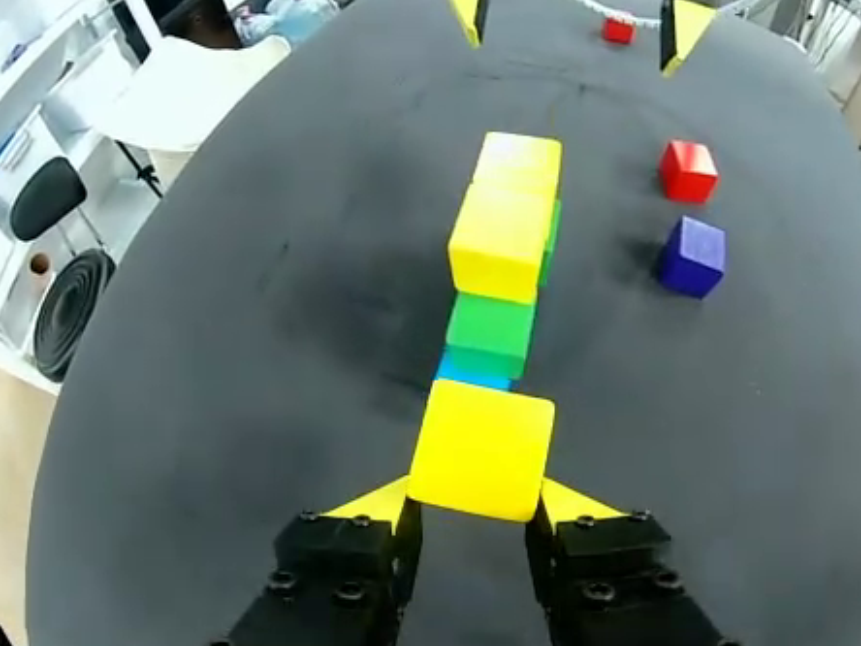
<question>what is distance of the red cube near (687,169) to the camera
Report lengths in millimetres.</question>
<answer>226 millimetres.</answer>
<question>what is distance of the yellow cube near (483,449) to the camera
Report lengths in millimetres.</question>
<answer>94 millimetres.</answer>
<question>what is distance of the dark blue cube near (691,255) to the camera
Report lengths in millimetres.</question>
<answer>198 millimetres.</answer>
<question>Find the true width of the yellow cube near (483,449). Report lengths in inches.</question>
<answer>1.2 inches.</answer>
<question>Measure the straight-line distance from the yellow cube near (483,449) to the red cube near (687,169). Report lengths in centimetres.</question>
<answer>23.1 centimetres.</answer>
